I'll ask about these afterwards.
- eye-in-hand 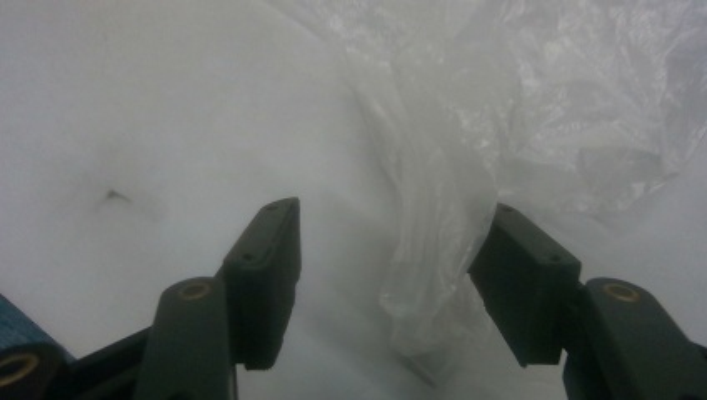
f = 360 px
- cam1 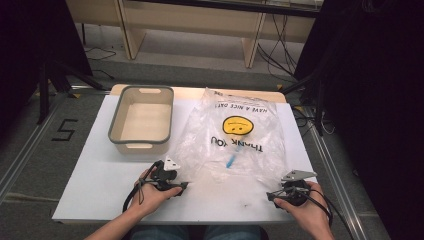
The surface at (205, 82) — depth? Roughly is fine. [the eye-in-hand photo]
6 inches
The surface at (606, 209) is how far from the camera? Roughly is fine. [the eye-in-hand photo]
5 inches
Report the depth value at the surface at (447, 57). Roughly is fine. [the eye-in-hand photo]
6 inches
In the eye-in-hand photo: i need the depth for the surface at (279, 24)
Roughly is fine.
6 inches
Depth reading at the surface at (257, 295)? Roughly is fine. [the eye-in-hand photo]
3 inches
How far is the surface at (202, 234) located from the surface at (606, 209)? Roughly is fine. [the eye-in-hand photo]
6 inches
